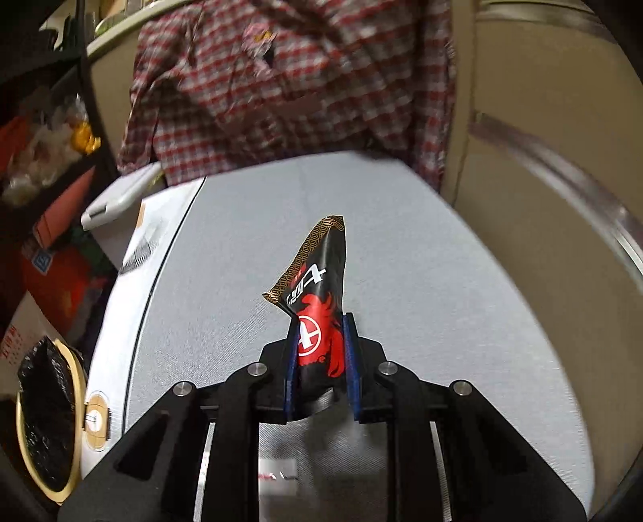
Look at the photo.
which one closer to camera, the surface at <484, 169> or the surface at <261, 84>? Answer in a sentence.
It's the surface at <484, 169>.

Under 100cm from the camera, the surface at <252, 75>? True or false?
True

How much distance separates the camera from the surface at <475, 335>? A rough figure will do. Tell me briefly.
17cm.

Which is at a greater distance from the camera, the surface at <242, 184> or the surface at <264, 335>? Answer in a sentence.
It would be the surface at <242, 184>.

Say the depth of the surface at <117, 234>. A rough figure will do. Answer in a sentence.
Its depth is about 43cm.

